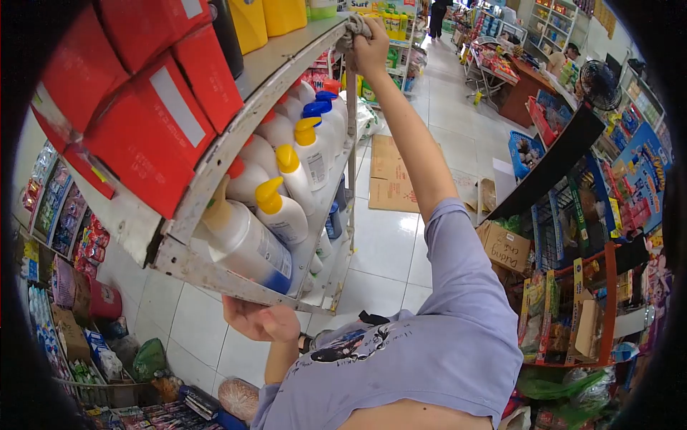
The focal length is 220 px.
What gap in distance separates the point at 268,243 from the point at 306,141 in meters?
0.171

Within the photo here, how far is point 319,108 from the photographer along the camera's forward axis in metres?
0.330

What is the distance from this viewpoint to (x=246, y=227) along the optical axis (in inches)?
8.31

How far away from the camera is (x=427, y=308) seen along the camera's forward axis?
0.259 meters

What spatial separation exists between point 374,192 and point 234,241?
55.88 inches

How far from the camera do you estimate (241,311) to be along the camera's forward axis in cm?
19.8

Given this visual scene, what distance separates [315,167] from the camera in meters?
0.382

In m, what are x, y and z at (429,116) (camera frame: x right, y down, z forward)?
(0.835, -1.033, 1.943)

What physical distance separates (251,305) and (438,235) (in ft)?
0.756

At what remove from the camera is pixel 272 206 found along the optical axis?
0.889ft

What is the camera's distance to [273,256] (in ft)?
0.908

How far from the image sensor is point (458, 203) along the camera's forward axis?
0.806ft

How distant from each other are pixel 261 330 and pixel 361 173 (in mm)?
1545

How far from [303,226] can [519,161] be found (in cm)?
113.7

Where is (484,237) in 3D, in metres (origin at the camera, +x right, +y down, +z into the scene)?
(0.781, 0.111, 1.067)

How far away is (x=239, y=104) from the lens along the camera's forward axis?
4.37 inches

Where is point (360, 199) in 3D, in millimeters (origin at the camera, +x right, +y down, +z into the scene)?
(98, -138, 1585)
